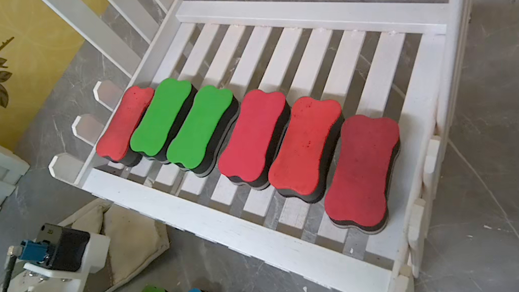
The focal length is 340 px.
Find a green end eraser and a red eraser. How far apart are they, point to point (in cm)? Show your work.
Green end eraser: pixel (168, 110), depth ~ 30.0 cm
Red eraser: pixel (357, 207), depth ~ 21.3 cm
Difference across the image ~ 16.2 cm
Depth difference = 30.0 - 21.3 = 8.7 cm
Total distance = sqrt(difference across the image**2 + depth difference**2) = sqrt(16.2**2 + 8.7**2) = 18.4 cm
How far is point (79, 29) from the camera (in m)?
0.287
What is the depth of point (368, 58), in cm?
28.6
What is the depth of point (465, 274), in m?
0.313
